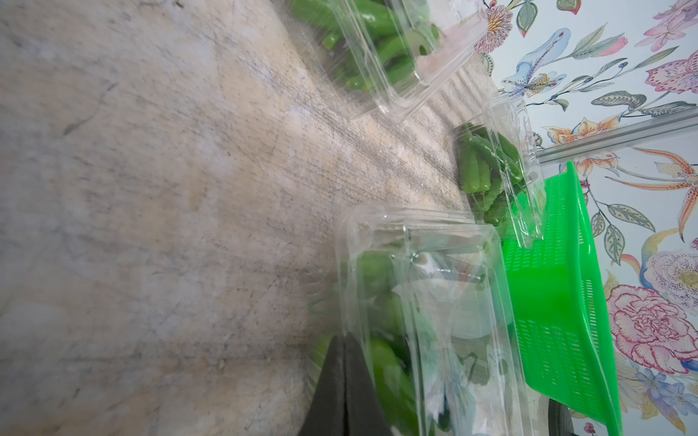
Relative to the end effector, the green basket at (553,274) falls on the right.
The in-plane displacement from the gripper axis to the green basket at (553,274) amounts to 24.2 centimetres right and 10.0 centimetres down.
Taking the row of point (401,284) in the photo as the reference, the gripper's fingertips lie below it.
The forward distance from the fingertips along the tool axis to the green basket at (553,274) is 16.0 centimetres.
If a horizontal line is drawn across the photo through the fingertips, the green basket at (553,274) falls above it.
